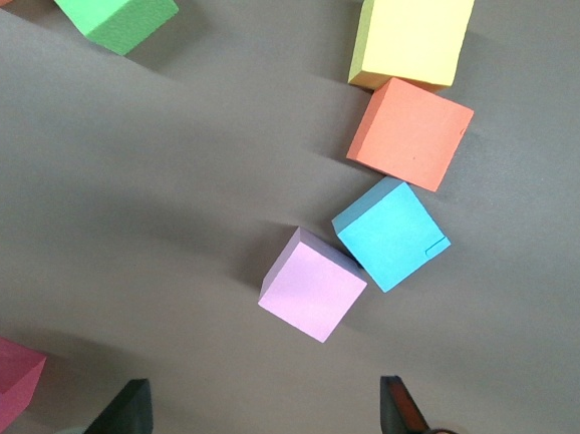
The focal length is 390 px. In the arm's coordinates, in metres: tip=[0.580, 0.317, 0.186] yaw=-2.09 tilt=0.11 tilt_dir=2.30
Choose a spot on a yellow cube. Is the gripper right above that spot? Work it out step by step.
Yellow cube: at (408, 39)
Spot straight below the gripper: (282, 284)
Error right in the picture ≈ 0.086 m
Error up in the picture ≈ 0.166 m
Picture right, in the arm's axes = (cos(yaw), sin(yaw)) = (cos(-2.09), sin(-2.09)) = (-0.496, -0.868)
Picture up, in the arm's axes = (-sin(yaw), cos(yaw)) = (0.868, -0.496)
Move = error right · picture right + error up · picture up = 0.086 · (-0.496, -0.868) + 0.166 · (0.868, -0.496) = (0.101, -0.157) m
Target = tip + move = (0.580, 0.317) + (0.101, -0.157) = (0.681, 0.160) m
Distance to move = √(0.101² + (-0.157)²) = 0.187 m
Lined up (within 0.02 m)? 0.187 ≥ 0.02, so no
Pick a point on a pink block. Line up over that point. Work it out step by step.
Pink block: at (313, 283)
Spot straight below the gripper: (282, 284)
Error right in the picture ≈ 0.024 m
Error up in the picture ≈ 0.001 m
Picture right, in the arm's axes = (cos(yaw), sin(yaw)) = (cos(-2.09), sin(-2.09)) = (-0.496, -0.868)
Picture up, in the arm's axes = (-sin(yaw), cos(yaw)) = (0.868, -0.496)
Move = error right · picture right + error up · picture up = 0.024 · (-0.496, -0.868) + 0.001 · (0.868, -0.496) = (-0.011, -0.021) m
Target = tip + move = (0.580, 0.317) + (-0.011, -0.021) = (0.569, 0.296) m
Distance to move = √((-0.011)² + (-0.021)²) = 0.024 m
Lined up to begin with (within 0.02 m)? 0.024 ≥ 0.02, so no
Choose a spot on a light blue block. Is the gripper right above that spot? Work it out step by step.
Light blue block: at (386, 230)
Spot straight below the gripper: (282, 284)
Error right in the picture ≈ 0.077 m
Error up in the picture ≈ 0.039 m
Picture right, in the arm's axes = (cos(yaw), sin(yaw)) = (cos(-2.09), sin(-2.09)) = (-0.496, -0.868)
Picture up, in the arm's axes = (-sin(yaw), cos(yaw)) = (0.868, -0.496)
Move = error right · picture right + error up · picture up = 0.077 · (-0.496, -0.868) + 0.039 · (0.868, -0.496) = (-0.004, -0.086) m
Target = tip + move = (0.580, 0.317) + (-0.004, -0.086) = (0.576, 0.231) m
Distance to move = √((-0.004)² + (-0.086)²) = 0.086 m
Lined up (within 0.02 m)? 0.086 ≥ 0.02, so no
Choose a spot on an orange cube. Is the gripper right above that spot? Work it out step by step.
Orange cube: at (411, 130)
Spot straight below the gripper: (282, 284)
Error right in the picture ≈ 0.091 m
Error up in the picture ≈ 0.109 m
Picture right, in the arm's axes = (cos(yaw), sin(yaw)) = (cos(-2.09), sin(-2.09)) = (-0.496, -0.868)
Picture up, in the arm's axes = (-sin(yaw), cos(yaw)) = (0.868, -0.496)
Move = error right · picture right + error up · picture up = 0.091 · (-0.496, -0.868) + 0.109 · (0.868, -0.496) = (0.049, -0.133) m
Target = tip + move = (0.580, 0.317) + (0.049, -0.133) = (0.629, 0.184) m
Distance to move = √(0.049² + (-0.133)²) = 0.142 m
Lined up (within 0.02 m)? 0.142 ≥ 0.02, so no
